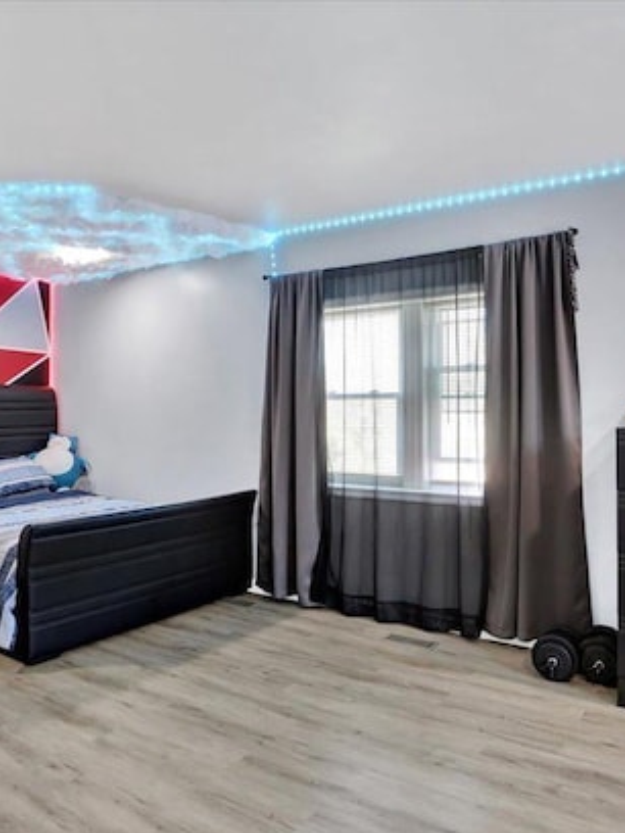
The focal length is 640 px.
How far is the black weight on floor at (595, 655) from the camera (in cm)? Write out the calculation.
Opposite edges: (599, 625), (599, 685)
Real size ≈ 27.5 cm
Size in pixels = 685 - 625 = 60 px
Depth = focal length * real size / size in pixels = 640 * 27.5 / 60 = 293.3 cm
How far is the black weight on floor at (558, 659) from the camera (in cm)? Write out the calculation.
Opposite edges: (555, 629), (555, 682)
Real size ≈ 24.8 cm
Size in pixels = 682 - 629 = 53 px
Depth = focal length * real size / size in pixels = 640 * 24.8 / 53 = 299.5 cm
